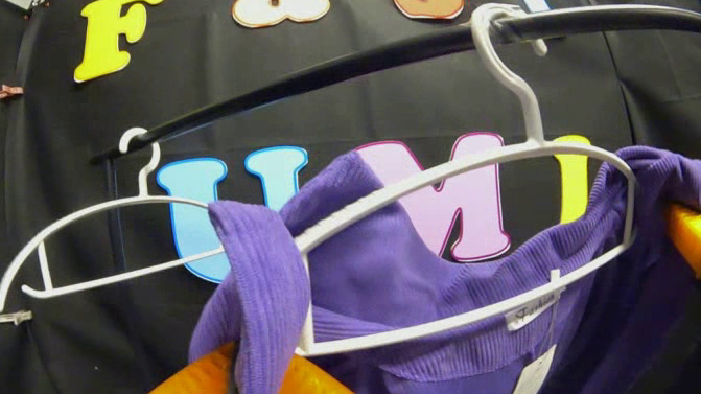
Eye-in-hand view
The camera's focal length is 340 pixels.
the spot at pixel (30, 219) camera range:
56 cm.
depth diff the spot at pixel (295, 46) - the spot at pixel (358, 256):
49 cm.
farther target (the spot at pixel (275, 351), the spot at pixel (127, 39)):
The spot at pixel (127, 39).
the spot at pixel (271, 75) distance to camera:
65 cm.
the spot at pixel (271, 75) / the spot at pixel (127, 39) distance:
40 cm.
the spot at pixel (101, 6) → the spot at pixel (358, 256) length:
100 cm.
